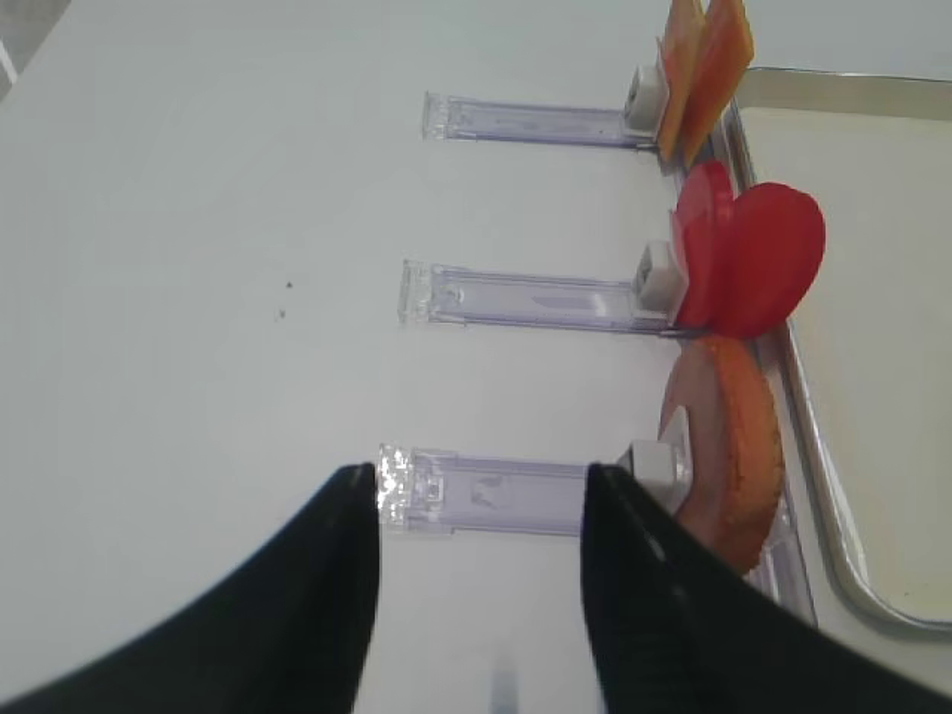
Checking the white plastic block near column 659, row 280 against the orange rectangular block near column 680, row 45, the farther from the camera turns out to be the orange rectangular block.
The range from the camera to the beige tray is 15.2 inches.
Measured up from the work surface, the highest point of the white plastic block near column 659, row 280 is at 1.7 inches.
